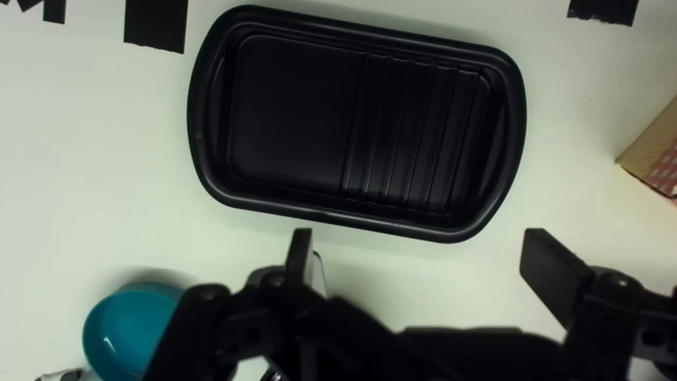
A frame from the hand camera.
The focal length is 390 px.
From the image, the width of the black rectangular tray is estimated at 15 cm.
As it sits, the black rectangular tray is 3 cm tall.
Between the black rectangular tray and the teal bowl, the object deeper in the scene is the teal bowl.
